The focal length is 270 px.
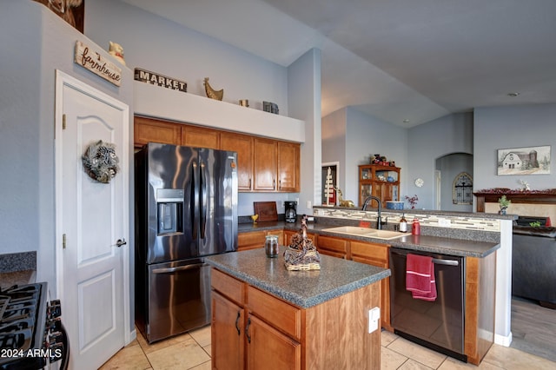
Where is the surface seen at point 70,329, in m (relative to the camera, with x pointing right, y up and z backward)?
(-1.47, -1.02, -1.91)

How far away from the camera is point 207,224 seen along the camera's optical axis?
2789 millimetres

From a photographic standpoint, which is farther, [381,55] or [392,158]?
[392,158]

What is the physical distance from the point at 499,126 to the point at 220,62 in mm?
6374

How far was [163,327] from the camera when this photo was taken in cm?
252

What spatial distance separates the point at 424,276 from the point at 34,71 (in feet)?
10.4

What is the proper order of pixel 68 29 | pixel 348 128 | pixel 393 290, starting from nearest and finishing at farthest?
pixel 68 29 < pixel 393 290 < pixel 348 128

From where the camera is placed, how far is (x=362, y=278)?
54.6 inches

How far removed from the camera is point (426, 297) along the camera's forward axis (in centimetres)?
227

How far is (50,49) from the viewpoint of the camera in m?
1.77

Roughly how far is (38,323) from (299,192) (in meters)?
3.66

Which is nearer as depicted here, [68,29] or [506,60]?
[68,29]

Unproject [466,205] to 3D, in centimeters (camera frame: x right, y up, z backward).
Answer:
(581, -63, -828)

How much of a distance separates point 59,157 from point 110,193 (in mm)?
515

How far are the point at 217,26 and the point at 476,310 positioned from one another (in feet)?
13.4

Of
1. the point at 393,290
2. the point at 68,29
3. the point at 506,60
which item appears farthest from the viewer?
the point at 506,60

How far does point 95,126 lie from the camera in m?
2.14

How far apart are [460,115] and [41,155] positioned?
8670mm

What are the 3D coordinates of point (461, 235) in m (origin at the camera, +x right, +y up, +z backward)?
(1.77, -0.49, -2.59)

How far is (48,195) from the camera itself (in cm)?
176

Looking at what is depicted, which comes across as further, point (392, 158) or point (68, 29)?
point (392, 158)

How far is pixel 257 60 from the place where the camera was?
13.9 ft

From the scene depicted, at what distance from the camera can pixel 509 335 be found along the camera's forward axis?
8.04ft
